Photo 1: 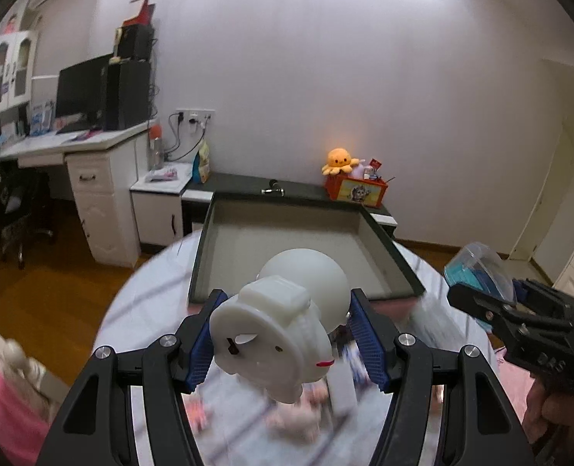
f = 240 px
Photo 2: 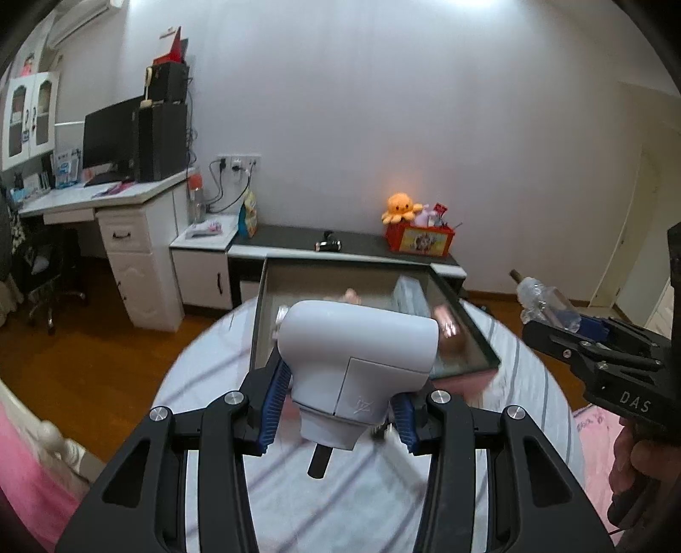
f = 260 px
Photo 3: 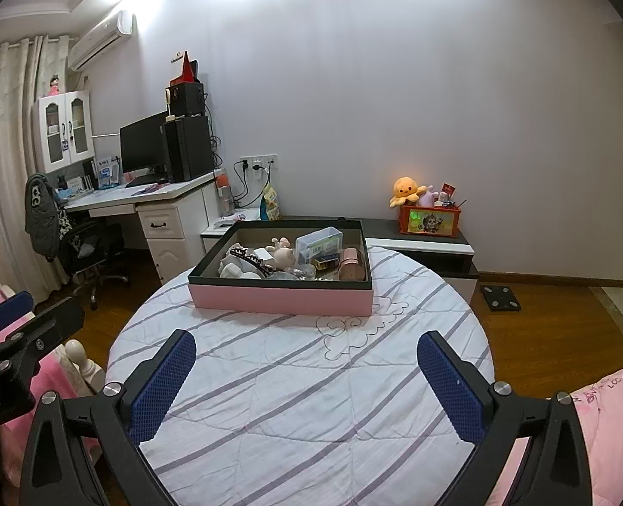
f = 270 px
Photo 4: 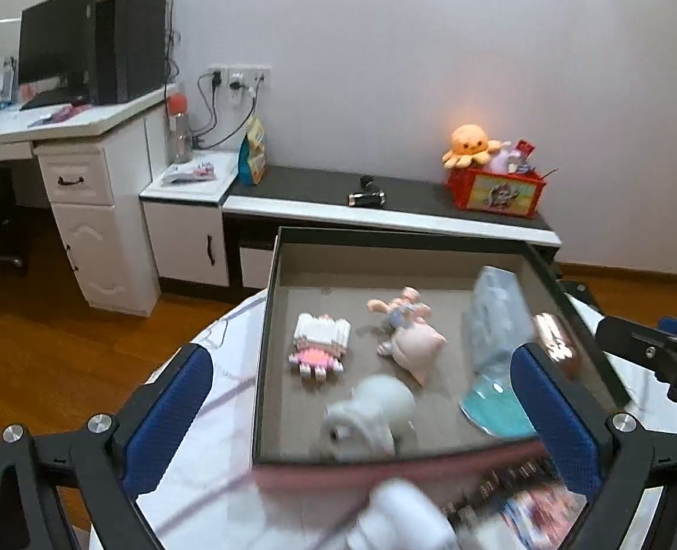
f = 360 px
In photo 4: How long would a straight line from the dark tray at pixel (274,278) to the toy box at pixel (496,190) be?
110.7 cm

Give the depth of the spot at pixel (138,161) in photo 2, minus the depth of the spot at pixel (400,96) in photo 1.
-33.4 cm

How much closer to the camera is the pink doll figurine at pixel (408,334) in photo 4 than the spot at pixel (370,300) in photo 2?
14.4 cm

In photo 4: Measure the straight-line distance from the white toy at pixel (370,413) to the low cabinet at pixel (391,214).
99.6 cm

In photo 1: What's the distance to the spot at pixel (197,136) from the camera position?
126.4 cm

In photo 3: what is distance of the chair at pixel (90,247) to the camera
141.2 cm

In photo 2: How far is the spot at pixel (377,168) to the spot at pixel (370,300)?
109.0 cm

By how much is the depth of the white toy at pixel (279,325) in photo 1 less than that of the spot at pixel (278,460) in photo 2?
12.7 cm

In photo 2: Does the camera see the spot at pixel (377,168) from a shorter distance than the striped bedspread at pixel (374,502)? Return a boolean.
false

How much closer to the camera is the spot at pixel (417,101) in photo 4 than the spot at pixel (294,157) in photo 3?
31.1 cm

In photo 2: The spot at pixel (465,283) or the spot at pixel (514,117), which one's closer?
the spot at pixel (514,117)

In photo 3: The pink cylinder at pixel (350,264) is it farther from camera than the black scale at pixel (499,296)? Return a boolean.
false

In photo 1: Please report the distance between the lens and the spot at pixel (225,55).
102.2 cm

